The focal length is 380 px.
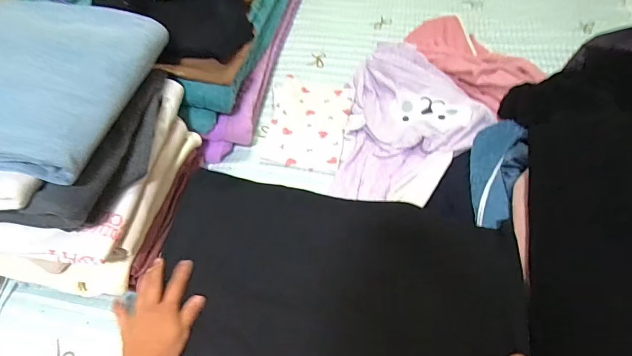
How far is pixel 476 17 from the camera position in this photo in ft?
3.653

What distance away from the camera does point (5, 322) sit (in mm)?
541

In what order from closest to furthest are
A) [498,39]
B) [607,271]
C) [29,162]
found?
[29,162] < [607,271] < [498,39]

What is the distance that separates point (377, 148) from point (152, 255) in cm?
44.2

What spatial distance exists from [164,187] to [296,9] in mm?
721

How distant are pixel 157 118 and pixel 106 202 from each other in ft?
0.516

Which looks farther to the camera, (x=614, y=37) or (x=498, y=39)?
(x=498, y=39)

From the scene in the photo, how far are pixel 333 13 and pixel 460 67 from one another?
0.457m

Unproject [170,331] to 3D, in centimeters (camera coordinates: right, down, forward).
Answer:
(-18.9, 20.0, 47.2)

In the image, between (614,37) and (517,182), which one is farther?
(614,37)

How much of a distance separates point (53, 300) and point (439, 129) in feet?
2.369

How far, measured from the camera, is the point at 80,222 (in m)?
0.425

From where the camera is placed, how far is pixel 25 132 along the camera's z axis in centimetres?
39.4

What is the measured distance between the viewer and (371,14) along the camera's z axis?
1.102 metres

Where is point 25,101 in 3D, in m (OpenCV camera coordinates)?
(-0.335, -0.087, 0.415)

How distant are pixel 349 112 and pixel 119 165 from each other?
482 millimetres

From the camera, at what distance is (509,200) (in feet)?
2.060

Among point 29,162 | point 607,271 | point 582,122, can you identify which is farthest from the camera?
point 582,122

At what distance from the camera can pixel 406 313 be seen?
0.606m

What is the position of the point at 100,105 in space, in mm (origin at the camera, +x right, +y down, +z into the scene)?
(-258, -85, 439)

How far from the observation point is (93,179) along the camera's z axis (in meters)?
0.434

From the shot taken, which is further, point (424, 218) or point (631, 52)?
point (631, 52)

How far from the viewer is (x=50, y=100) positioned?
42.2cm
